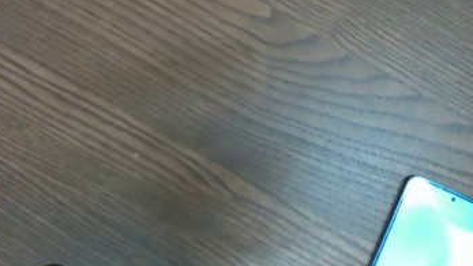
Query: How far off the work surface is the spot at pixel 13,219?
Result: 0 millimetres
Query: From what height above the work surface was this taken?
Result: 333 millimetres
